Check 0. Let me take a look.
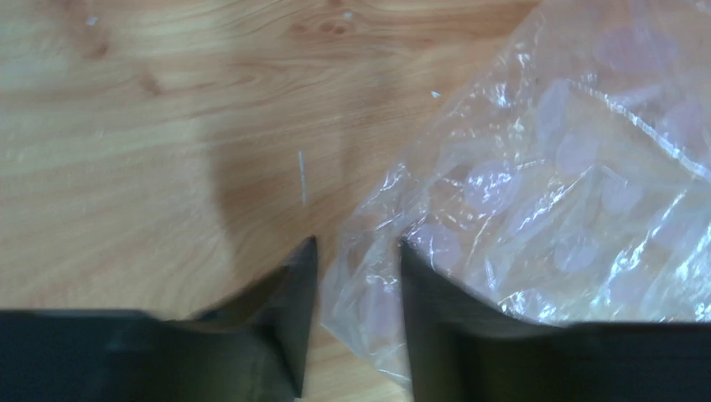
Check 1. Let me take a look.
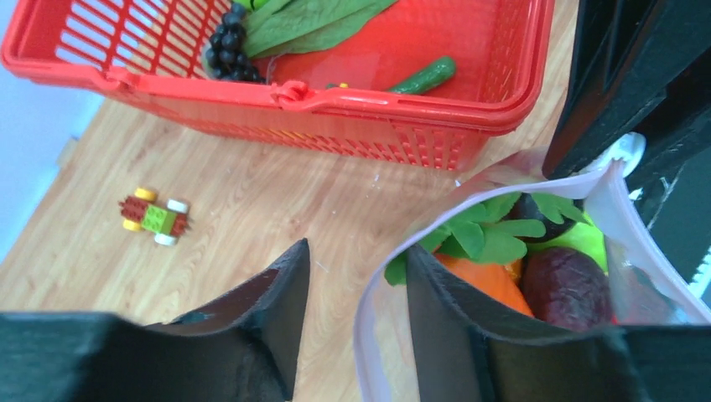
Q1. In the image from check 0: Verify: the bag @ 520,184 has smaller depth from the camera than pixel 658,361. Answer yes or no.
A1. No.

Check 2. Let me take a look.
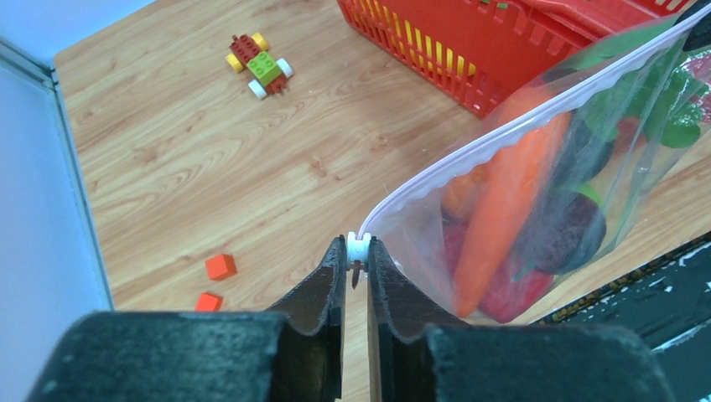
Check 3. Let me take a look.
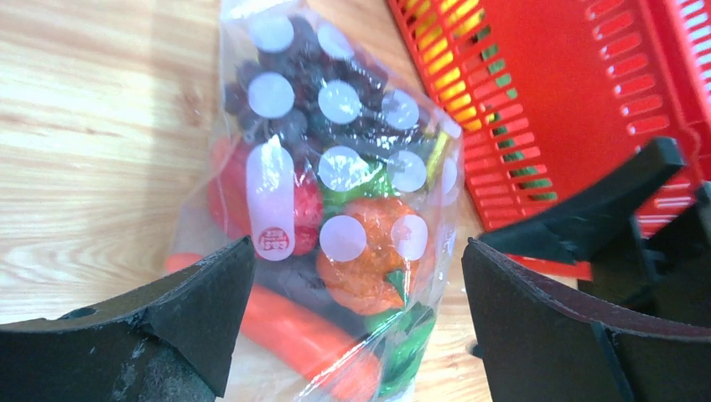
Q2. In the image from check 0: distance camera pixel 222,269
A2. 15.4 centimeters.

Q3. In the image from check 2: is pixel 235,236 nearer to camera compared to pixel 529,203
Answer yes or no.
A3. No.

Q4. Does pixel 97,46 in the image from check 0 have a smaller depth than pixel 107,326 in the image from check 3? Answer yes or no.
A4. No.

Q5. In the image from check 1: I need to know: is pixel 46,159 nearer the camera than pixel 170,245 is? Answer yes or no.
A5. No.

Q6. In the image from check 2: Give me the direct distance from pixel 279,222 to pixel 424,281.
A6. 29.6 centimeters.

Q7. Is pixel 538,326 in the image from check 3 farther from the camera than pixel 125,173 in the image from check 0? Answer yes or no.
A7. No.

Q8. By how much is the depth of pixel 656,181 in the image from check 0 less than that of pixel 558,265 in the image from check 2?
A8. 3.4 centimeters.

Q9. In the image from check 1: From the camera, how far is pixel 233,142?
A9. 52.6 centimeters.

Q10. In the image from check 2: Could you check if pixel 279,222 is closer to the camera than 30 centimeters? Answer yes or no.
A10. No.

